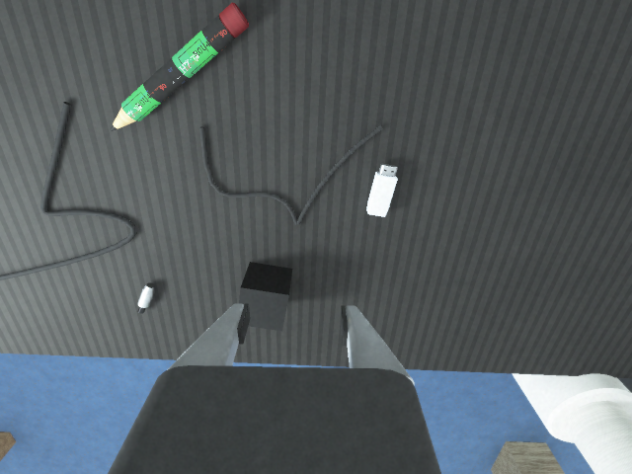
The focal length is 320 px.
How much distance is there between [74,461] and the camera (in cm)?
198.0

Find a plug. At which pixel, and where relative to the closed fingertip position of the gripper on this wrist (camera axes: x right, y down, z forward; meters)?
(382, 191), offset (0.060, -0.073, 0.064)

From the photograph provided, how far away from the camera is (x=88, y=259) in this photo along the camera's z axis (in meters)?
0.28

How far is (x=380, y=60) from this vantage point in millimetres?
206

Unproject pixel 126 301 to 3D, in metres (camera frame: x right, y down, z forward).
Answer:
(-0.174, 0.060, 0.297)

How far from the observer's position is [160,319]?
12.06 inches

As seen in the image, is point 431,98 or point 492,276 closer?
point 431,98

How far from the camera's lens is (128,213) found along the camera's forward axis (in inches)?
10.10

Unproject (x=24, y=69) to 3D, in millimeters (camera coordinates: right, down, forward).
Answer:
(-190, -109, 210)

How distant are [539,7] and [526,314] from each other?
24.4 cm

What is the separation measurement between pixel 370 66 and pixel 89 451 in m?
2.62

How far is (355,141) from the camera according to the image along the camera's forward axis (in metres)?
0.23

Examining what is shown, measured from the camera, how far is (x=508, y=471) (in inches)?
71.27

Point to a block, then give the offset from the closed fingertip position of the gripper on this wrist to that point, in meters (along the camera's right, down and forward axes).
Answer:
(266, 294), offset (-0.027, 0.004, 0.074)

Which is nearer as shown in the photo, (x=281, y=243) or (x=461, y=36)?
(x=461, y=36)

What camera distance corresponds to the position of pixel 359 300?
29.4 centimetres

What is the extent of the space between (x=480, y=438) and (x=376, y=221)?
2.16 meters

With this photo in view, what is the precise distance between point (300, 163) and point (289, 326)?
0.518ft

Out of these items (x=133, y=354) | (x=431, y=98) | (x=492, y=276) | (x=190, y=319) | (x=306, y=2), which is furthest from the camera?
(x=133, y=354)

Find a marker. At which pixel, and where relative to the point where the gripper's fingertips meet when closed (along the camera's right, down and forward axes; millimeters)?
(182,65), offset (-70, -144, 24)
